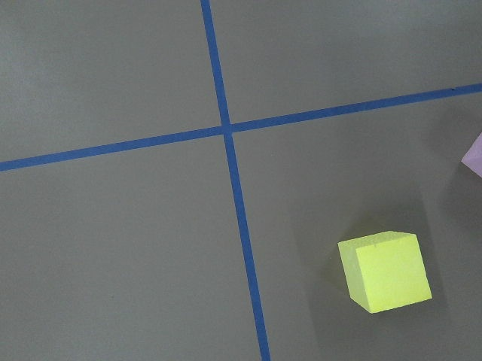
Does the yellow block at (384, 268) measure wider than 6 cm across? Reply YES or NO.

YES

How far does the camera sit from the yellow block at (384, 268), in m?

0.327

